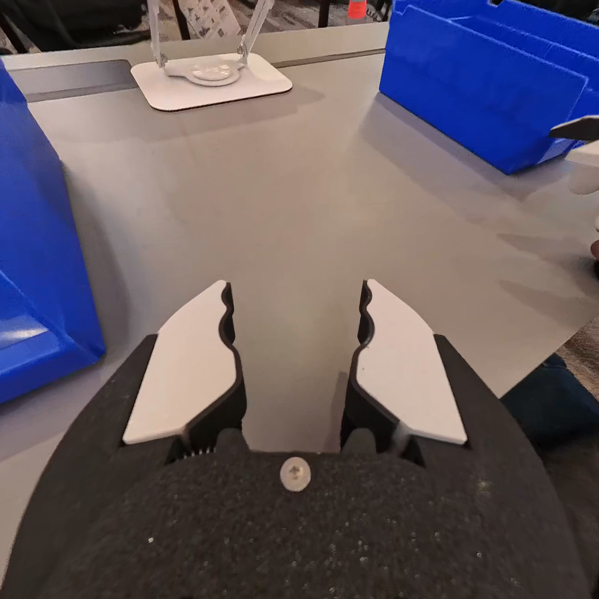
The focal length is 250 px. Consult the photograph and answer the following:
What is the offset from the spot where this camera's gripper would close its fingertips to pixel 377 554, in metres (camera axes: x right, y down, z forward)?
(0.013, 0.050, -0.104)

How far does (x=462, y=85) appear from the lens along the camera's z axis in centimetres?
31.9

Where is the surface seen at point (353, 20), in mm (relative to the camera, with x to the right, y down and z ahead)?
(311, -1601, 1444)

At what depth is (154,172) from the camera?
0.28 metres

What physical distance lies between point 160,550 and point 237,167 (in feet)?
1.07

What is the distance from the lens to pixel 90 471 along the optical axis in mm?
53

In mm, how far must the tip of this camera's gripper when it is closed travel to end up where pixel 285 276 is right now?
80

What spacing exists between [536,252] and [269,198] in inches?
11.10

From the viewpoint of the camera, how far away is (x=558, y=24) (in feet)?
1.18

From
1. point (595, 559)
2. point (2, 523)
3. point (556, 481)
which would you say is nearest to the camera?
point (2, 523)

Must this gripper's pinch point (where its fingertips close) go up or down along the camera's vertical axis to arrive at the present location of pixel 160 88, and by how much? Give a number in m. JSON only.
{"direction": "up", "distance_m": 0.307}

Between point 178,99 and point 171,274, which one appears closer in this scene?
point 171,274

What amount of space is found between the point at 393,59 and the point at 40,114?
498mm

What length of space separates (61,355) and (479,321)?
0.28 meters

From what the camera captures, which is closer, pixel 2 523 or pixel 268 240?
pixel 2 523

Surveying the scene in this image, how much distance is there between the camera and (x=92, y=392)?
164 millimetres

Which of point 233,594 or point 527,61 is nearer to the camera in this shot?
point 233,594

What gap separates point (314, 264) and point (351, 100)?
0.35 meters

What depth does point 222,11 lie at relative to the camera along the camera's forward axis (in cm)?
172.0

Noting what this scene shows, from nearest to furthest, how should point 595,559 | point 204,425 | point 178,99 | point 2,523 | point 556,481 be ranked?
point 204,425
point 2,523
point 595,559
point 556,481
point 178,99

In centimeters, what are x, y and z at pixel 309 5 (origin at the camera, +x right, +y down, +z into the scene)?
(13.7, -384.9, 328.9)

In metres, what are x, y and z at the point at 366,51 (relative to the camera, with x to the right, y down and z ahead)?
(0.142, -0.525, 0.531)

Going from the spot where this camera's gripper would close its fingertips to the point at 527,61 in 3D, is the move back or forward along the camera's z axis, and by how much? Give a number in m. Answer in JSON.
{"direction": "forward", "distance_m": 0.115}

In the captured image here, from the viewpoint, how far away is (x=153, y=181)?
0.28 m

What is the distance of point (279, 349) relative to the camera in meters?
0.19

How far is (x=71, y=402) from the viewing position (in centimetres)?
16.0

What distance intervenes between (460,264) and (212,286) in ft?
0.77
